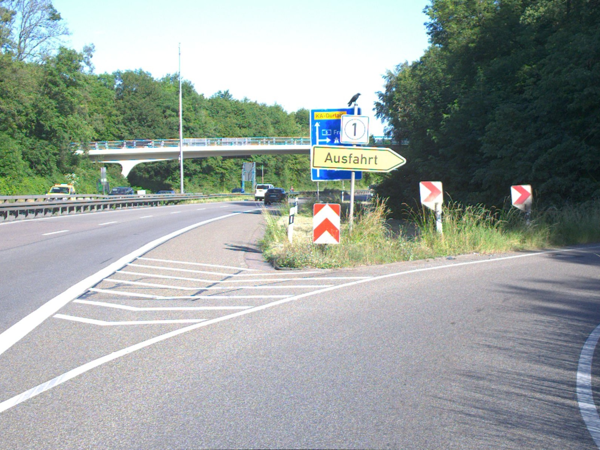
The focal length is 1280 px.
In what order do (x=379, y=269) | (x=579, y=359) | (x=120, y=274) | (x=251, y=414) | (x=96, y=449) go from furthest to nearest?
(x=379, y=269), (x=120, y=274), (x=579, y=359), (x=251, y=414), (x=96, y=449)

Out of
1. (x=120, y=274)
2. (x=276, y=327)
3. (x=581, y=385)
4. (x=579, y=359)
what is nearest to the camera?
(x=581, y=385)

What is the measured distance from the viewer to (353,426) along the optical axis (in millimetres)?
8788

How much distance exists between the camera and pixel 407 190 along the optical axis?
231ft

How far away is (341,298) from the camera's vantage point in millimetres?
18162

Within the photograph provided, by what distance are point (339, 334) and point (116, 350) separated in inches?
118

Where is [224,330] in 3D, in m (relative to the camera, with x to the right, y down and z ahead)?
(-0.82, 1.14, 13.92)

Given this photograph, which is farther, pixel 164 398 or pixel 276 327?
pixel 276 327

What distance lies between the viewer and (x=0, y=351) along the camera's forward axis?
11.7 m

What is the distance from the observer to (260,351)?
12.4 metres

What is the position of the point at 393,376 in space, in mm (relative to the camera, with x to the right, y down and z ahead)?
(806, 1292, 11036)

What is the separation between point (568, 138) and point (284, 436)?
41847 mm

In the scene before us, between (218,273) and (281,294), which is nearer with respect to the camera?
(281,294)

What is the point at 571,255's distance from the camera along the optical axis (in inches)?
1176

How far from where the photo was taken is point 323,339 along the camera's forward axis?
44.6 feet

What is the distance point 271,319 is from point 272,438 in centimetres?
716

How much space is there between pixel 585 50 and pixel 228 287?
106 ft

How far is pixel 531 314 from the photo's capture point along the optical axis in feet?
56.5

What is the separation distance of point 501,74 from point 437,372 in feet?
174

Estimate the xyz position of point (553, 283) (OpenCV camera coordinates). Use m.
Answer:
(4.41, 1.01, 22.40)

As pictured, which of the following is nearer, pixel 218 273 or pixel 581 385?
pixel 581 385

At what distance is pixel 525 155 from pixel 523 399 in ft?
131

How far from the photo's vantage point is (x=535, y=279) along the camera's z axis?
76.0ft
